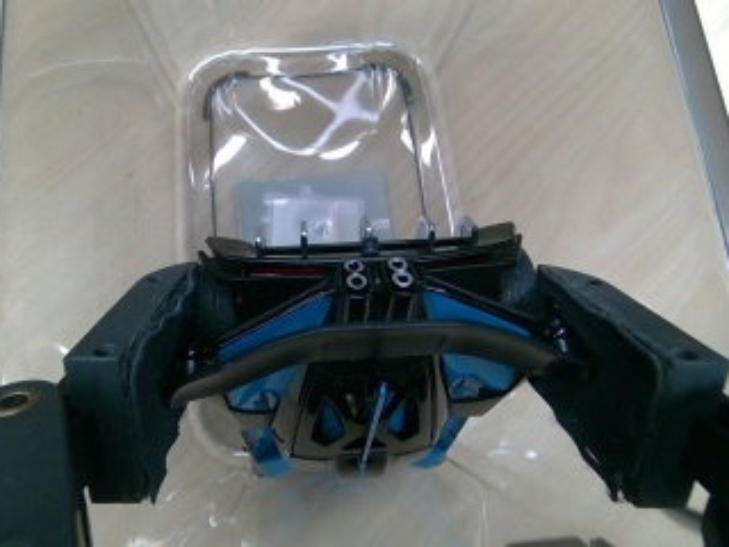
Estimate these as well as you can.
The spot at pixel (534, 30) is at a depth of 27 cm.
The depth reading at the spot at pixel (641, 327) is 8 cm.
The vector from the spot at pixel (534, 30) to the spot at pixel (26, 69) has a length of 26 cm.
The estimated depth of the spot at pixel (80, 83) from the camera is 24 cm.
